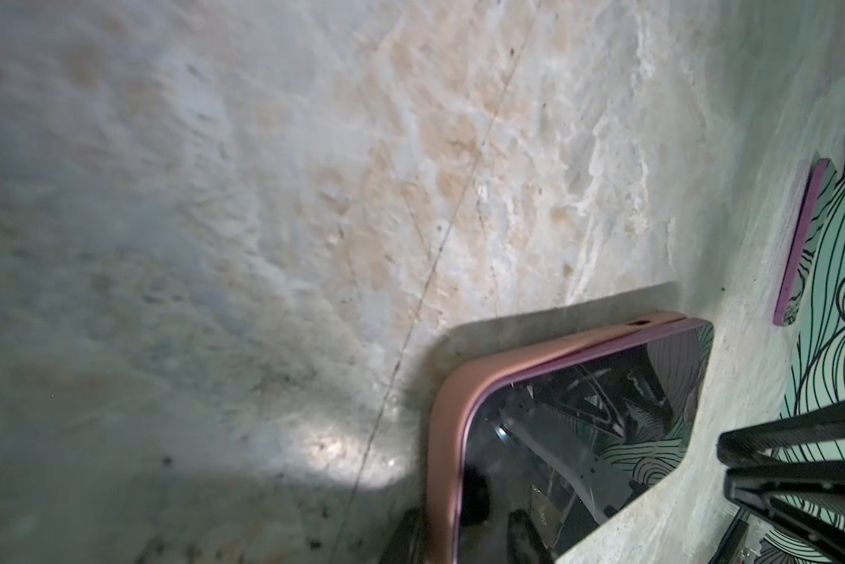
**Question:** What is the remaining forward travel for the fingers to reach the purple-edged slab at (801, 248)?
[1] 6.9 inches
[2] 10.5 inches
[3] 24.5 inches
[4] 16.0 inches
**Answer:** 2

**Question:** In the wrist cam, what up/down offset separates the end effector's pointing axis from the pink phone case at (445, 434)?
[1] 1.0 inches down
[2] 1.0 inches up
**Answer:** 2

**Question:** Which way should the end effector shift to line up with the purple-edged slab at (801, 248), left or right?
[1] right
[2] left
**Answer:** 1

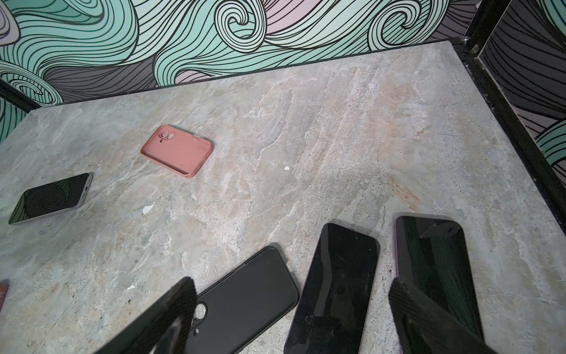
**Question:** What is the remaining forward travel for the fingers to reach the purple phone at (436, 265)?
[1] 3.5 inches
[2] 0.8 inches
[3] 1.6 inches
**Answer:** 1

**Question:** Which way should the end effector shift to line up with the purple phone at (436, 265), left or right?
[1] left
[2] right
**Answer:** 2

